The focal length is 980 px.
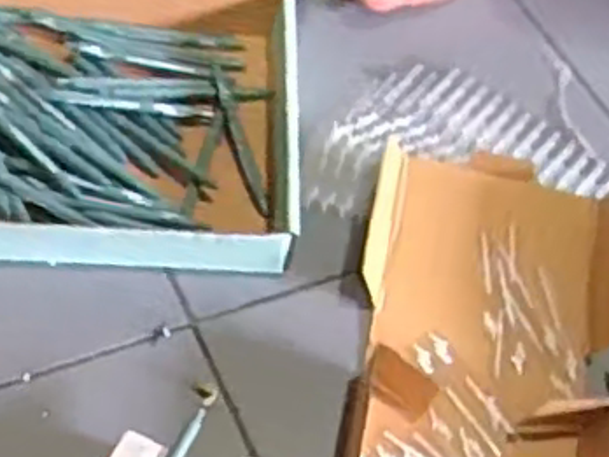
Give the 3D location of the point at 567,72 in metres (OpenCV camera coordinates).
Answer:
(0.212, -0.127, 0.886)

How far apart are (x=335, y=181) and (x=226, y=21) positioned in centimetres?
16.3

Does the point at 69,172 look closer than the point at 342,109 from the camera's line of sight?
Yes

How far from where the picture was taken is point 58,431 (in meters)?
0.636

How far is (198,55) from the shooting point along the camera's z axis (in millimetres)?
820

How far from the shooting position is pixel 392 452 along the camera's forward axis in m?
0.670

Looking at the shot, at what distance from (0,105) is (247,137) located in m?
0.196

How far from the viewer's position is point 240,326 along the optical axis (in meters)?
0.709

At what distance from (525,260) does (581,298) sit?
0.048 m

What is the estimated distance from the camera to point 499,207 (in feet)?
2.565

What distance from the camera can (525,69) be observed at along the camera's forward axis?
883mm

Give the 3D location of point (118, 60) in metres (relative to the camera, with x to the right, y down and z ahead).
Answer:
(-0.155, -0.139, 0.807)

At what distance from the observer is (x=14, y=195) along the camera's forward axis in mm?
717

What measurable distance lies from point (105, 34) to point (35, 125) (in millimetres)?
111

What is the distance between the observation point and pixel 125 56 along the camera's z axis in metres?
0.810

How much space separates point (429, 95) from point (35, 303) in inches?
14.67

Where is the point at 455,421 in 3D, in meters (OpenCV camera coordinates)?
(0.101, 0.133, 0.690)

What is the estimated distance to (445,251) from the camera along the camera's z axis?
2.490 feet

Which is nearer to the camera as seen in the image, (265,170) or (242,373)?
(242,373)

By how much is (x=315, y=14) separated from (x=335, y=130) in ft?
0.417
